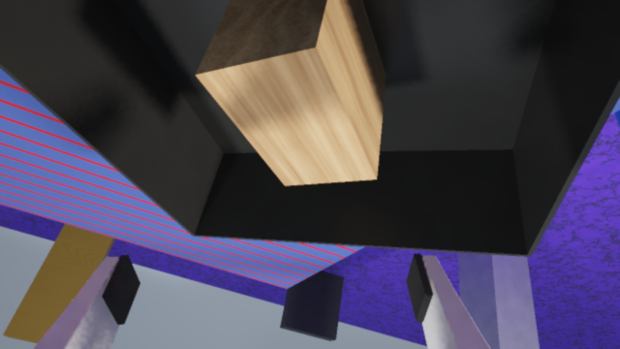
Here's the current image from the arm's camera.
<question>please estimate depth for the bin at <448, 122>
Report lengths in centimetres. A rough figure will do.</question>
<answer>Roughly 24 centimetres from the viewpoint.</answer>
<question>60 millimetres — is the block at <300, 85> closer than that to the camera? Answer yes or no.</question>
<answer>no</answer>
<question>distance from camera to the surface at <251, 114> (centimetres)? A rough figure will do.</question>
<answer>Close to 15 centimetres.</answer>
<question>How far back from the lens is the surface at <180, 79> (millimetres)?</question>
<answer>Maybe 244 millimetres.</answer>
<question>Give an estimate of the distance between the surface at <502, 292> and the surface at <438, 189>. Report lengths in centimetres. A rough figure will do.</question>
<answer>Looks like 154 centimetres.</answer>
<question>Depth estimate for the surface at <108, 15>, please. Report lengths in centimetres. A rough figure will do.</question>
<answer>20 centimetres.</answer>
